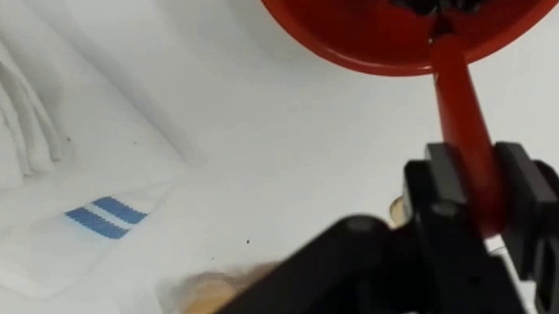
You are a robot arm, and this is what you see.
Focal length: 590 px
- Which one's nearer, the spoon seen at (459, 85) or the spot at (283, 235)?
= spoon seen at (459, 85)
- distance camera the spot at (542, 155)
Measure in cm.
= 40
- From this vantage point, how far off is the spot at (235, 48)? Measure in cm.
= 32
- distance from camera to the spot at (462, 285)? Measure in cm.
= 10
